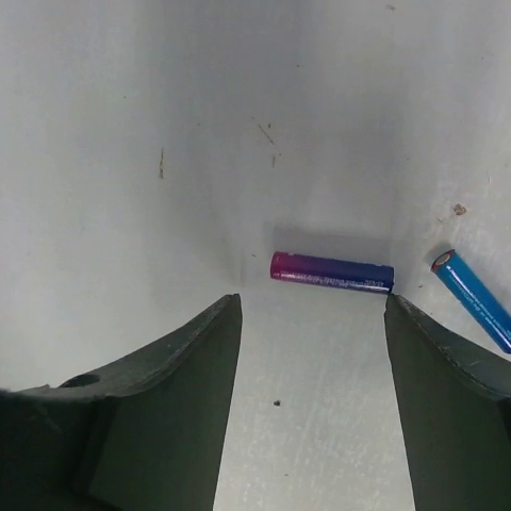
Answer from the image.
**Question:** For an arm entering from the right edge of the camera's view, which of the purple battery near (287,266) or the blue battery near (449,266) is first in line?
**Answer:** The blue battery

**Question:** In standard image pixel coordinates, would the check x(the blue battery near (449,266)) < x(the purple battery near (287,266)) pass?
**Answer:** No

